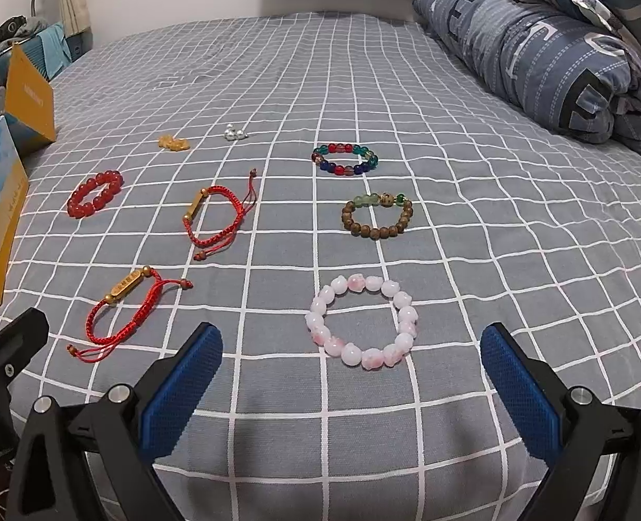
Question: How far back from the lens is point (354, 426)?
Answer: About 150 mm

Question: How much further from the lens than point (260, 271) is point (618, 205)?
Answer: About 42 mm

Question: Please tell me the depth of point (270, 186) as seen from the camera.
Answer: About 294 mm

Question: Estimate depth: point (348, 281).
Answer: About 217 mm

Question: For this image, determine the depth of point (134, 223).
Answer: About 260 mm

Question: how far away is point (270, 186) from point (618, 205)
Answer: About 425 mm

Question: How far off is point (595, 318) from whoever took this picture?
Answer: About 177 mm

